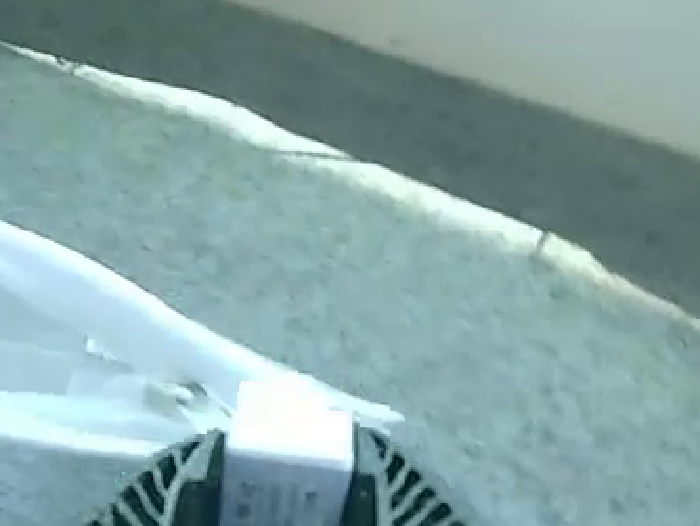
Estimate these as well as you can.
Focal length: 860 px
Prompt: Range to the point at (674,372)? Reply in plain English.
Response: The camera is 15.3 inches from the point at (674,372).

Prompt: Tell me the distance from the camera to the point at (111,523). Reply in plain English.
Response: The camera is 4.0 inches from the point at (111,523).

Prompt: The point at (662,43) or the point at (140,52): which one is farther away from the camera? Reply in plain English.
Response: The point at (140,52) lies farther out.

Prompt: Depth of the point at (693,4) from the viewer? Reply in plain English.
Response: It's about 17.1 inches away.

